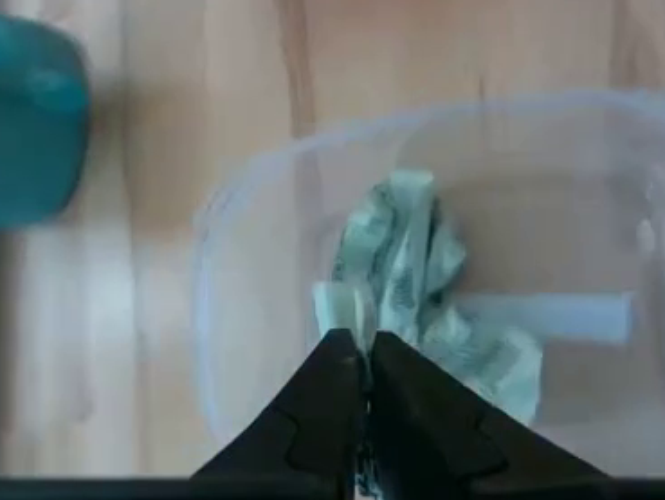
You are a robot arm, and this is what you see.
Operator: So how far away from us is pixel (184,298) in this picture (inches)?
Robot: ~10.0 in.
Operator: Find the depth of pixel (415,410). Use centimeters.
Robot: ~7.4 cm.
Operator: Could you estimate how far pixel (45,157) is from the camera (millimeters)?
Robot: ~274 mm.
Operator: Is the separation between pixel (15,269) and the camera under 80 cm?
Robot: Yes.
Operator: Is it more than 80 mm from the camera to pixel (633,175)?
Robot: Yes.
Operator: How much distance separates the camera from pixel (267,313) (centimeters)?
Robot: ~22.8 cm.
